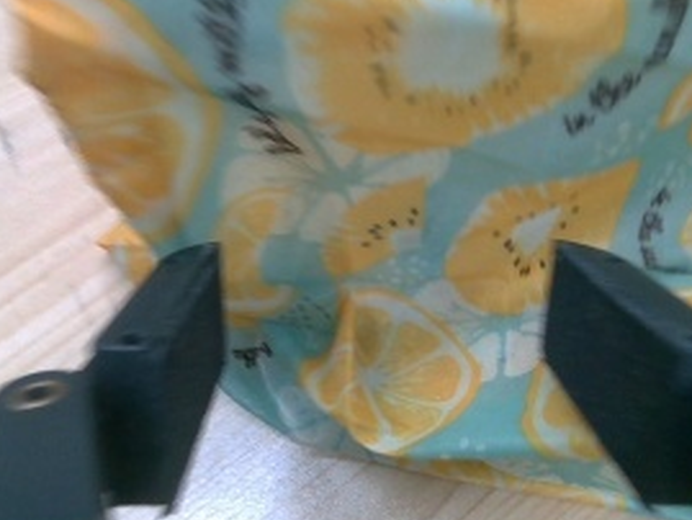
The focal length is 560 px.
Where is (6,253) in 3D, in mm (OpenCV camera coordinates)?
(-116, -2, 186)

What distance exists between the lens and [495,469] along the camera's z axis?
5.45 inches

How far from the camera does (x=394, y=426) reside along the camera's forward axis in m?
0.132

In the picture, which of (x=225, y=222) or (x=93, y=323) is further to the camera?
(x=93, y=323)

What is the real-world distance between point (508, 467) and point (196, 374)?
0.292 feet

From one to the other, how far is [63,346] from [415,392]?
0.108 metres

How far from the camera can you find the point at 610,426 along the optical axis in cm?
8.3

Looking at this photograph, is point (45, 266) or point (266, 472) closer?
point (266, 472)

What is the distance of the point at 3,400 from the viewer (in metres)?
0.062

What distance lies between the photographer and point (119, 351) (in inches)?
2.63

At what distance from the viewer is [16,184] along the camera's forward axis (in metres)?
0.200

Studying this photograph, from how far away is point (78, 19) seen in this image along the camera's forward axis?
0.230 feet

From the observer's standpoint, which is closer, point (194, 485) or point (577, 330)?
point (577, 330)

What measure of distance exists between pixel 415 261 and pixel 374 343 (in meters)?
0.023

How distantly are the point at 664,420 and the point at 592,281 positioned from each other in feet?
0.074

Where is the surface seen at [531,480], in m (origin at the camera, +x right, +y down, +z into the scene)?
(0.045, 0.054, 0.138)

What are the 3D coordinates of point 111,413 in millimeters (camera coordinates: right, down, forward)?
(-29, 19, 68)

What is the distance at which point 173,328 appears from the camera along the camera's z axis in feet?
0.237

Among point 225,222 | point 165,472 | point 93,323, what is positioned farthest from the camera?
point 93,323

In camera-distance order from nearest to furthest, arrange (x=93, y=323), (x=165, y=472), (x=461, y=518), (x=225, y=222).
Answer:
(x=165, y=472), (x=225, y=222), (x=461, y=518), (x=93, y=323)

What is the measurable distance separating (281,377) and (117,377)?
78 millimetres

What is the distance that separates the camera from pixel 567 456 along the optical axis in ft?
0.442

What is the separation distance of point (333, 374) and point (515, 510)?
5.5 cm
